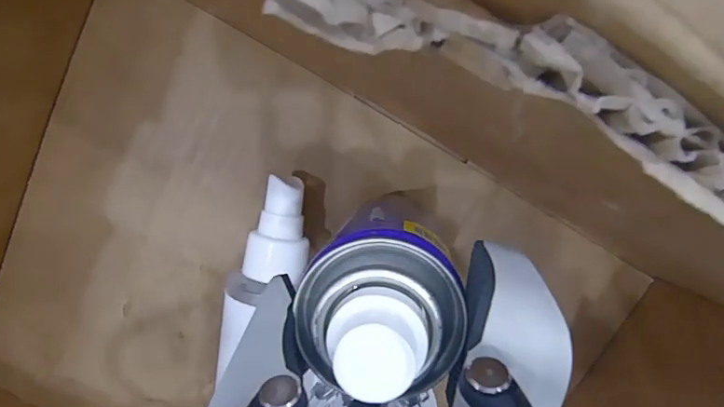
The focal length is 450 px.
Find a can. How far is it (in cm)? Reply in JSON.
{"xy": [379, 298], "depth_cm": 9.8}
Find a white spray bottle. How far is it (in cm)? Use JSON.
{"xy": [276, 247], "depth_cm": 18.8}
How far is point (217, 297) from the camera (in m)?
0.227
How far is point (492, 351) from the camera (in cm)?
10.4
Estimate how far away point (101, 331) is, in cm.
22.6
